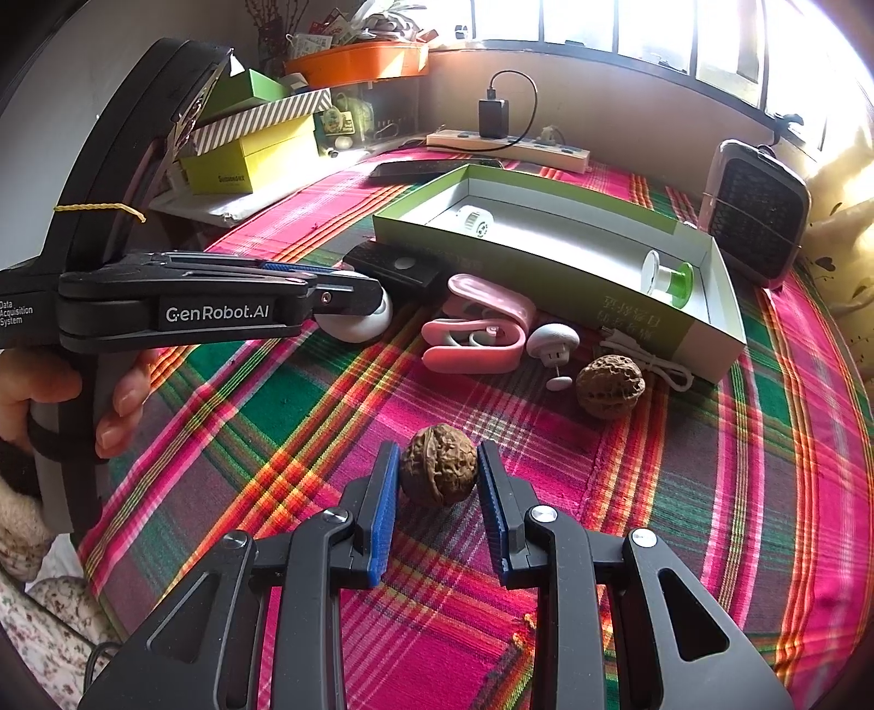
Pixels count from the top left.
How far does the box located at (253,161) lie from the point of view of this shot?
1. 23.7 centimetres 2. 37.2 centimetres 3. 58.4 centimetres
2
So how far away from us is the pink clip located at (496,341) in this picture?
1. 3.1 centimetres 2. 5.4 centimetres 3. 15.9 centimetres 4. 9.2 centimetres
3
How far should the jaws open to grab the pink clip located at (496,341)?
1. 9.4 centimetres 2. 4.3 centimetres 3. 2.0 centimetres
2
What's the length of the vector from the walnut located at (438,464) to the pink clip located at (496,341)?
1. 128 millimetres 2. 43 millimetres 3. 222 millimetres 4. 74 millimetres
4
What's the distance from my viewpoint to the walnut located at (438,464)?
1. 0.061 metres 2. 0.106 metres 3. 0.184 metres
2
